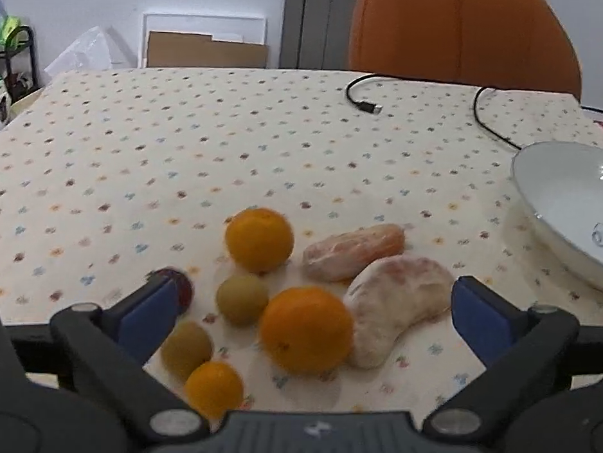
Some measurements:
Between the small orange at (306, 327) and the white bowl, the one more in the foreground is the small orange.
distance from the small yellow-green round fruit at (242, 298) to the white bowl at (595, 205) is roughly 32 cm
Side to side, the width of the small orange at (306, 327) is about 4 cm.
